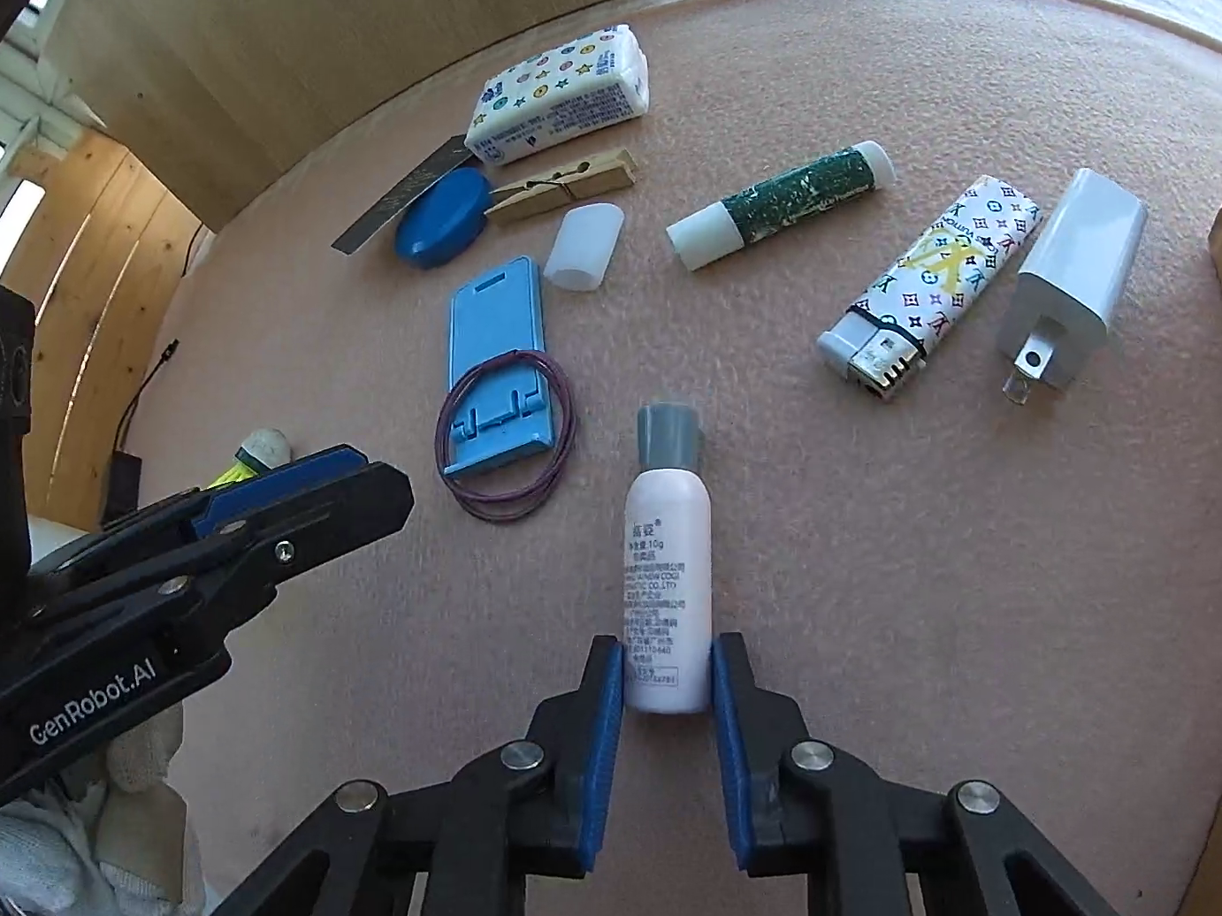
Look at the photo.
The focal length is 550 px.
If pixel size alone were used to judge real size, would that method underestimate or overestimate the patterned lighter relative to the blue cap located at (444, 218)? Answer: overestimate
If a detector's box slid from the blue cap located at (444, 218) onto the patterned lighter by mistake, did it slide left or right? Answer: right
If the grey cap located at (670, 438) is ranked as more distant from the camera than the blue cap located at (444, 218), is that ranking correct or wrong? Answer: wrong
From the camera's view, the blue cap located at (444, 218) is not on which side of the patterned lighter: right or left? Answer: right
